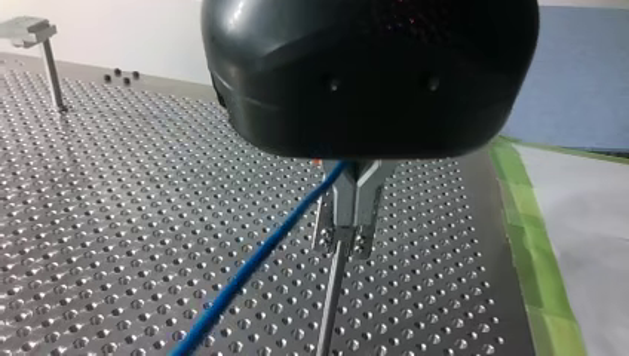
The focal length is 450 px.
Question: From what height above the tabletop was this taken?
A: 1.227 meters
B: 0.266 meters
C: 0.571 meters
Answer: B

